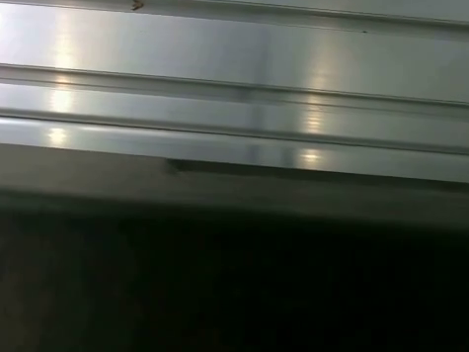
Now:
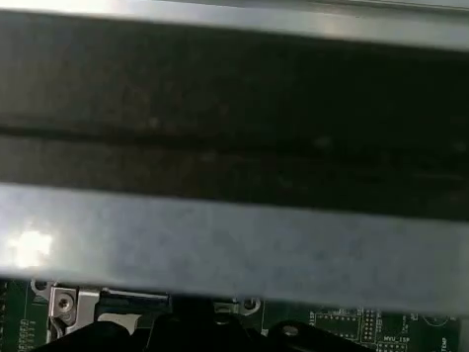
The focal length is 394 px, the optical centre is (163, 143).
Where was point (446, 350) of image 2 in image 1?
out of view
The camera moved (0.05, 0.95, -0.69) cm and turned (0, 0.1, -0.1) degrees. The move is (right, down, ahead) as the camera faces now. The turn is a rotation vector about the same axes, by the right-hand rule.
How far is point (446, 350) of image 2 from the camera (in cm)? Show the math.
In image 1: out of view, so can't triangulate
Depth by eye ~ 17.5 cm
